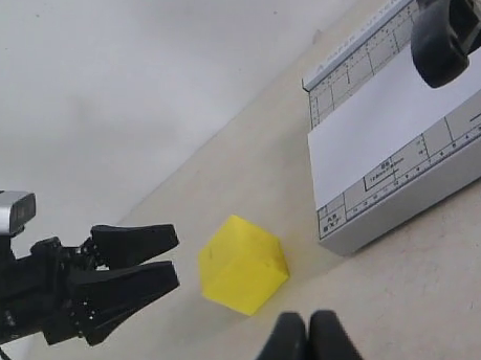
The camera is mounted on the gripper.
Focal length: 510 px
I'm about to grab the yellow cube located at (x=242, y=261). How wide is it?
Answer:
8.2 cm
